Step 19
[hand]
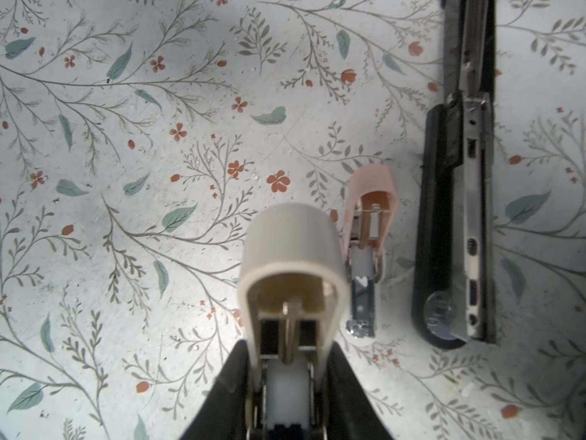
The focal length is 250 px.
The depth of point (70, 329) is 19.4 centimeters.
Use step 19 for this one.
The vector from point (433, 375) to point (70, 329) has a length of 27.1 centimeters.
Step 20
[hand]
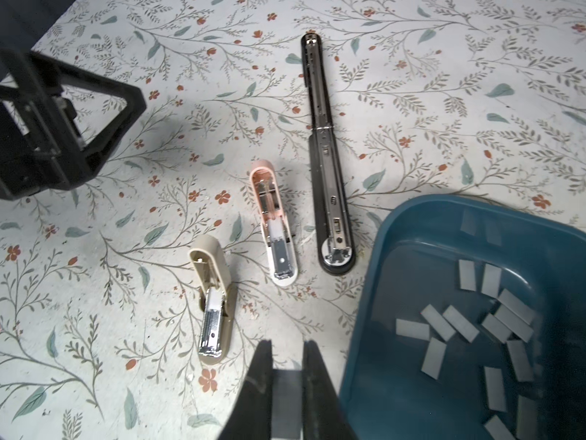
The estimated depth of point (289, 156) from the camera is 29.2 centimeters.
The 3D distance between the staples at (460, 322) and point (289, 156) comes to 22.7 centimeters.
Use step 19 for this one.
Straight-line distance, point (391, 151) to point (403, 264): 7.7 centimeters.
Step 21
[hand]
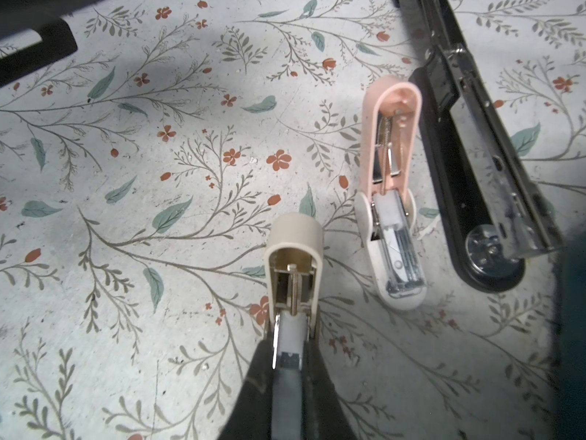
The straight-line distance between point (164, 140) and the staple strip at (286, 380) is 18.1 centimeters.
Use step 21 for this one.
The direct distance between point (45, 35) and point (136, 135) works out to 7.0 centimeters.
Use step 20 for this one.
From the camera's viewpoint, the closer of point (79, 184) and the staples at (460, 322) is point (79, 184).
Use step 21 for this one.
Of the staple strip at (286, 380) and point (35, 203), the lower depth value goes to the staple strip at (286, 380).
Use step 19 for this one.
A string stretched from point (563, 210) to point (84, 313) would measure 35.3 centimeters.
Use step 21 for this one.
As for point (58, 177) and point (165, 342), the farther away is point (58, 177).
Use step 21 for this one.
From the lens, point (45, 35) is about 13.3 centimeters away.
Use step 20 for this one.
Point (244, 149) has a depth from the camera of 30.1 centimeters.
